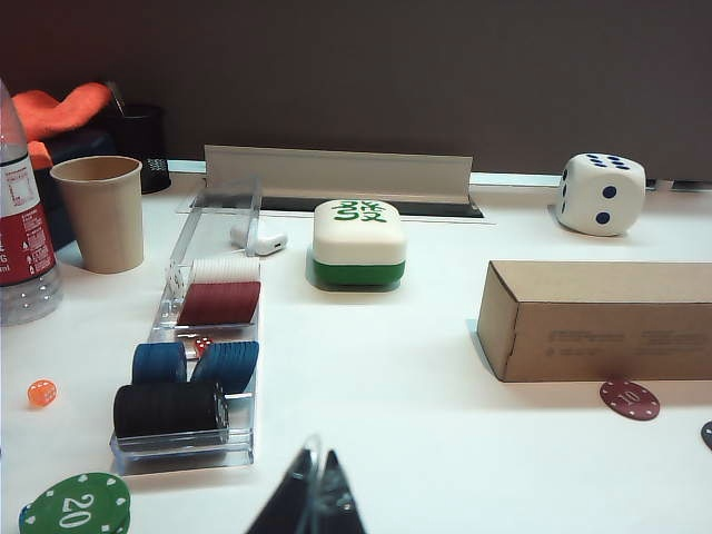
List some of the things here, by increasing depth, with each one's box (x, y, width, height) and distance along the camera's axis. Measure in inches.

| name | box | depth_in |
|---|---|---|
| green poker chip | [19, 473, 111, 61] | 8.0 |
| black poker chip stack | [113, 382, 115, 56] | 10.8 |
| blue poker chip stack | [131, 343, 56, 42] | 12.1 |
| blue poker chip stack | [191, 342, 68, 52] | 12.4 |
| orange die | [27, 379, 30, 27] | 12.6 |
| brown cardboard box | [477, 260, 235, 122] | 13.6 |
| dark red poker chip | [600, 379, 60, 42] | 14.0 |
| dark red poker chip | [177, 281, 83, 44] | 15.0 |
| clear plastic bottle | [0, 80, 62, 246] | 15.4 |
| brown paper cup | [50, 156, 94, 118] | 17.2 |
| clear plastic chip tray | [110, 185, 150, 290] | 21.9 |
| large white die | [555, 152, 90, 84] | 23.4 |

